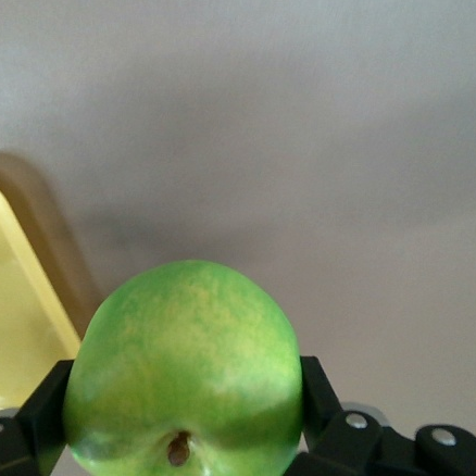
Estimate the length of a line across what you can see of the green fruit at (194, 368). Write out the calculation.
Real size ≈ 7.3 cm
Endpoints: (72, 368), (300, 368)
Size in the image = 300 − 72 = 228 px
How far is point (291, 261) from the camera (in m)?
0.322
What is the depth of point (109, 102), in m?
0.284
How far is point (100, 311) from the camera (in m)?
0.148
